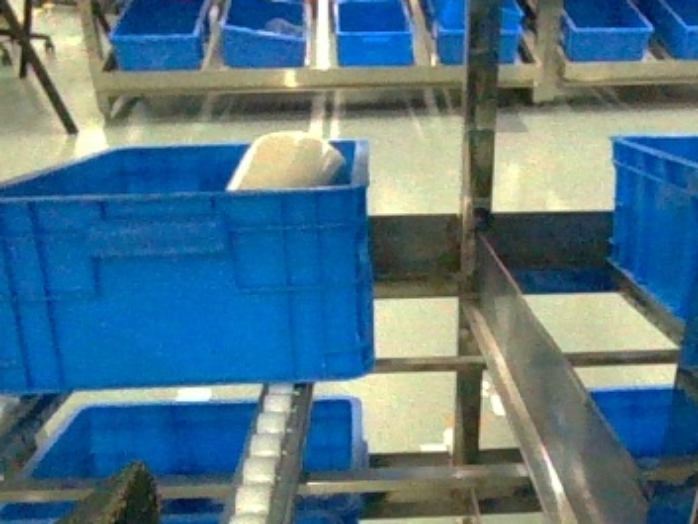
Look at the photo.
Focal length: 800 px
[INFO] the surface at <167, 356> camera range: 65.3 cm
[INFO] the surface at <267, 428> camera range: 61.1 cm
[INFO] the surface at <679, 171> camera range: 79.4 cm
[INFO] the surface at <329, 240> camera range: 62.5 cm
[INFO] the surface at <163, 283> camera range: 63.4 cm
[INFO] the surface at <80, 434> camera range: 115.8 cm
